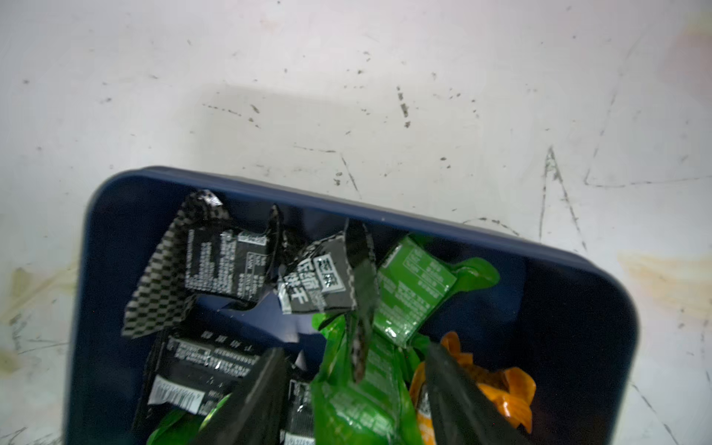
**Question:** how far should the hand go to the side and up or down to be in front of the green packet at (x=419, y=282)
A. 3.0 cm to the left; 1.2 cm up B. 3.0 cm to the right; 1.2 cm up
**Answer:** B

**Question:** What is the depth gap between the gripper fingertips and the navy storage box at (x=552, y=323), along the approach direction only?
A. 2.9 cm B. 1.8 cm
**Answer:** B

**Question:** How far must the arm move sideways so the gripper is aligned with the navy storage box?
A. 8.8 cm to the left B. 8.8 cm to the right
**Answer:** B

